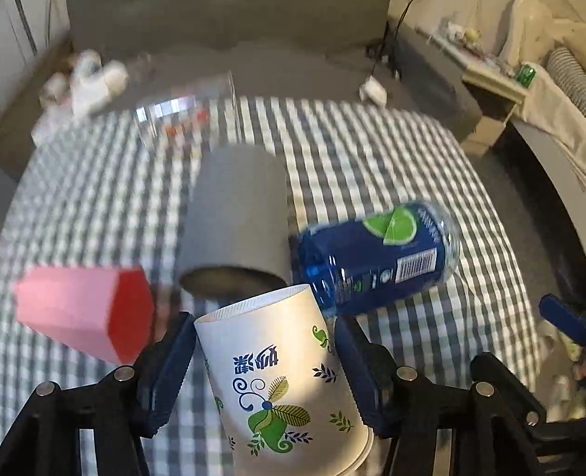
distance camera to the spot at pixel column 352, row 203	264 millimetres
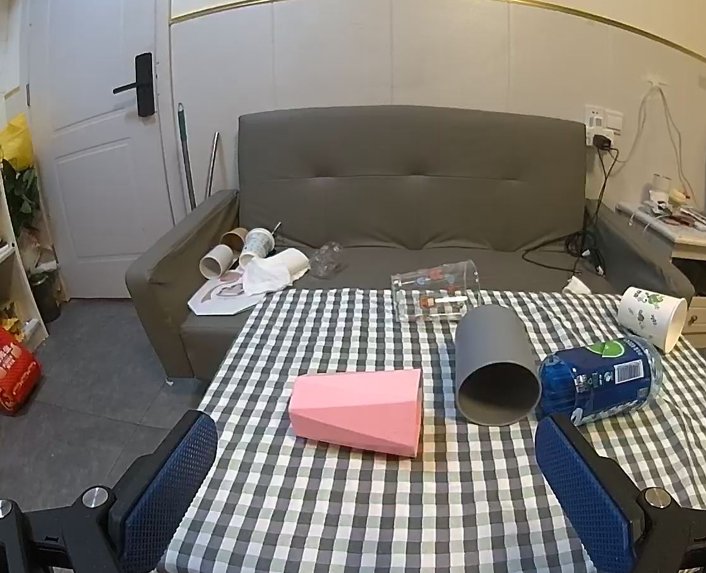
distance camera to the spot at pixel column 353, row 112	1123 millimetres
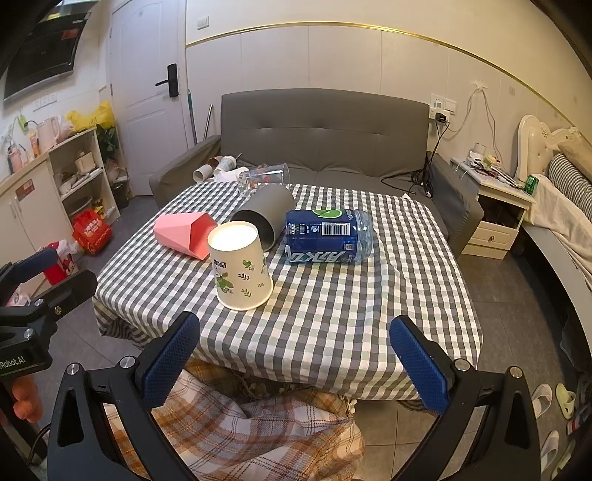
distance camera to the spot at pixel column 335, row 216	283 millimetres
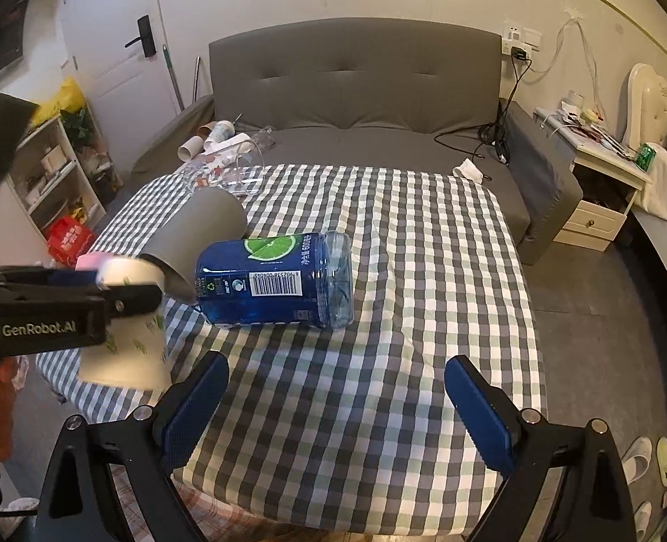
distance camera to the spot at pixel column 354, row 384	186 millimetres
